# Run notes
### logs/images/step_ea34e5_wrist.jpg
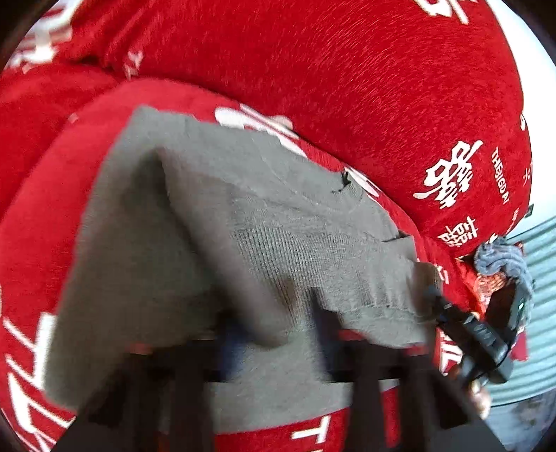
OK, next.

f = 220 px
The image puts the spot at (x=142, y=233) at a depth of 103 mm.
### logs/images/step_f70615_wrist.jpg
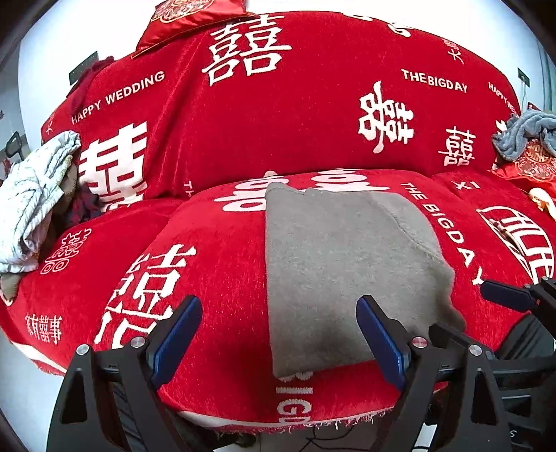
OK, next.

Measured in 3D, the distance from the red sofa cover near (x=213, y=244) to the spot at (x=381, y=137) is 501 mm.
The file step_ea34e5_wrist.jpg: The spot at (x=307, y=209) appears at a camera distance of 217 mm.
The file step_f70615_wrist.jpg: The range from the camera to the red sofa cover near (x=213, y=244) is 332 mm.
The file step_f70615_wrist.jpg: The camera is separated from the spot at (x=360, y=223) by 250 mm.
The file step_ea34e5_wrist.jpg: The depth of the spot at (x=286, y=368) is 116 mm.
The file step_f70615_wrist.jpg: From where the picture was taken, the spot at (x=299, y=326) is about 166 mm away.
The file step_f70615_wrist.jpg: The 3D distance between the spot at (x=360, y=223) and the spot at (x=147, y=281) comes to 313 mm.
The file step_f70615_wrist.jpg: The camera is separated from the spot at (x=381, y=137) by 510 mm.
